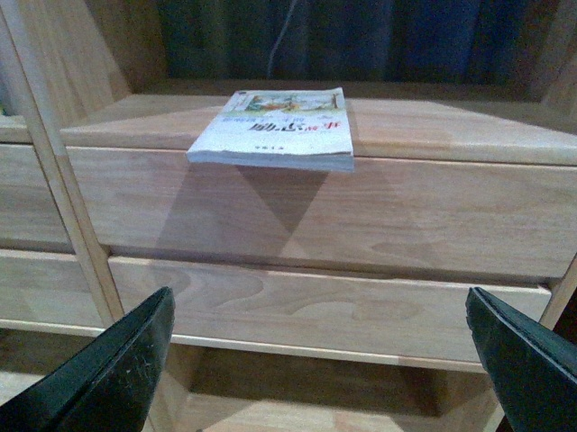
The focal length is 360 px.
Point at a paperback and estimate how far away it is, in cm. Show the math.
Location: (280, 126)
Endpoints: (204, 130), (350, 130)
Span in the image = 350 - 204 = 146 px
True span ≈ 13.8 cm
Depth = focal length * true span / span in the image = 360 * 13.8 / 146 = 34.0 cm
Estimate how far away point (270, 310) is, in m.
0.485
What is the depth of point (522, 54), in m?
0.492
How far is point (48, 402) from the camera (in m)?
0.060
